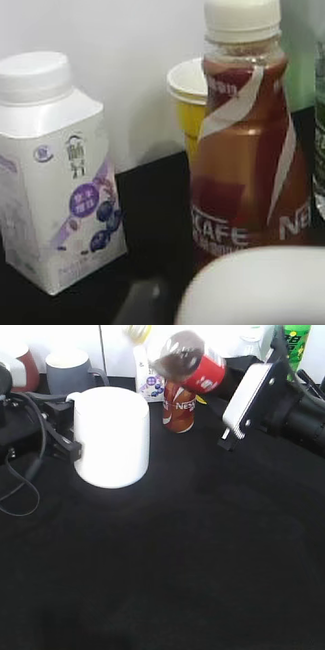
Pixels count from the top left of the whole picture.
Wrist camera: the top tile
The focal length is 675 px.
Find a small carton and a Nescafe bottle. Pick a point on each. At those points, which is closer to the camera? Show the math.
Small carton: at (50, 178), depth ≈ 34.0 cm
Nescafe bottle: at (247, 132), depth ≈ 28.7 cm
Comparison: 28.7 < 34.0
Closer to the camera: Nescafe bottle
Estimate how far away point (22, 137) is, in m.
0.33
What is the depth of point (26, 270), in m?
0.37
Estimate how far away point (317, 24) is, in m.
0.54
